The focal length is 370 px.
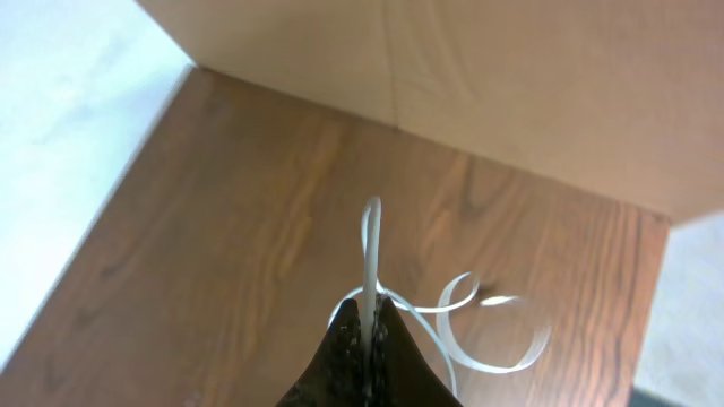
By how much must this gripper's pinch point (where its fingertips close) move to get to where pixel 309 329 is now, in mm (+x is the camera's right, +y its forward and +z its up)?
(-68, 410, -141)

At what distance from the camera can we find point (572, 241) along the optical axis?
0.48m

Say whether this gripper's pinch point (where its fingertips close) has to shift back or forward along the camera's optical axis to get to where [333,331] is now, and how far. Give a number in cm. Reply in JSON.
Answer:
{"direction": "back", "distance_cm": 2.0}

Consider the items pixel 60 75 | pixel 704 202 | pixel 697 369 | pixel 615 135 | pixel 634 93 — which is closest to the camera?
pixel 634 93

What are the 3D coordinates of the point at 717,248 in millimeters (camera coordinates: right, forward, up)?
(1115, 1130, -144)

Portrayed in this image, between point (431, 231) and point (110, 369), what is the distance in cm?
51.1

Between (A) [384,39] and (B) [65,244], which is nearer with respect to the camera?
(A) [384,39]

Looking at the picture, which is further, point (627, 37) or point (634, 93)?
point (634, 93)

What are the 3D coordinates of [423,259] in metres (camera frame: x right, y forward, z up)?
(0.090, 0.509, -0.080)

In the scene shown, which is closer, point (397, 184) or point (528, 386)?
point (528, 386)

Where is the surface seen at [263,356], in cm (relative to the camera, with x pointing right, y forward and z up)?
(-13.2, 50.4, -21.4)

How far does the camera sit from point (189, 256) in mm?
568

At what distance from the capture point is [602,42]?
28.4 centimetres

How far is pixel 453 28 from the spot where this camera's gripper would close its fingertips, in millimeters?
321

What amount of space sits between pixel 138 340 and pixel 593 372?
0.62 m

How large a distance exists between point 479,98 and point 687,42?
185mm

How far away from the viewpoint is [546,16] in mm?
283

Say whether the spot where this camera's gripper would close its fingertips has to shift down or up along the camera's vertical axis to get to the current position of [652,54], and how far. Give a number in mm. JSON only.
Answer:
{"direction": "up", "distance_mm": 146}

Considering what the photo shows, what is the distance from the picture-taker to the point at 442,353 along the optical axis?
46.9 cm

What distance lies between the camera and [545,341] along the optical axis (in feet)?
1.49

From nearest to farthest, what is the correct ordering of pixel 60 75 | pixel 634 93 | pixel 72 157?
pixel 634 93
pixel 60 75
pixel 72 157

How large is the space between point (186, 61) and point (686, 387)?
1.52 metres

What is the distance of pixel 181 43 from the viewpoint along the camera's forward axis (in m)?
0.62

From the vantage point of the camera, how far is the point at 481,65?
36.4 centimetres

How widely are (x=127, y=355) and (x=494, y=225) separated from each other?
56.4 cm

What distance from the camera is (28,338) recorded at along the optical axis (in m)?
0.57

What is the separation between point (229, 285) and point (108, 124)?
0.32 meters
